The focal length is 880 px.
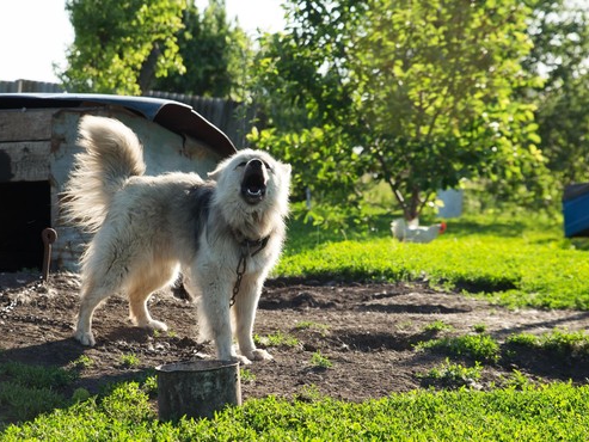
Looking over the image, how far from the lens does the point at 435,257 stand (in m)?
12.5

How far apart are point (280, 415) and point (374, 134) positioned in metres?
9.26

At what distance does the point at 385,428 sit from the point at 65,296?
13.6 feet

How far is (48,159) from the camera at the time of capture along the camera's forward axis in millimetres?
9235

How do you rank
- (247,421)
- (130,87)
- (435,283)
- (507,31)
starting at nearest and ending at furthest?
1. (247,421)
2. (435,283)
3. (507,31)
4. (130,87)

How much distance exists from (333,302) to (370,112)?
17.8ft

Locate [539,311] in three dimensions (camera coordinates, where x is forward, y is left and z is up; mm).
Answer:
(9430, -2606, -960)

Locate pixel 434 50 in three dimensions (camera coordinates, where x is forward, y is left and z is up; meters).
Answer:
(13.79, -2.18, 2.65)

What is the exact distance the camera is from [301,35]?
1414 centimetres

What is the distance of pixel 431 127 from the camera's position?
14.1 m

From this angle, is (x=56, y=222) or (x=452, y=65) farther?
(x=452, y=65)

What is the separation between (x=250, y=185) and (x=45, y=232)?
260cm

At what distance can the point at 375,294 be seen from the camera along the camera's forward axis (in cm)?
1003

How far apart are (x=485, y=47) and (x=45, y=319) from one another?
8839mm

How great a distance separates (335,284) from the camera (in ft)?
35.4

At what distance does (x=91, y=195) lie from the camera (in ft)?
23.9

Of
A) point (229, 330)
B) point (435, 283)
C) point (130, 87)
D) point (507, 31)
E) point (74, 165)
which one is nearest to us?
point (229, 330)

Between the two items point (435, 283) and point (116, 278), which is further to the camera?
point (435, 283)

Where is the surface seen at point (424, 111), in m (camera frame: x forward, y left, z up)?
(14.26, -2.10, 1.76)

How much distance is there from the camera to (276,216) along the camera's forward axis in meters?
6.64

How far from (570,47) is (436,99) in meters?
12.8

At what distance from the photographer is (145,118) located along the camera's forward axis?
9424mm

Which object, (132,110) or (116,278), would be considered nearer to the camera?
(116,278)
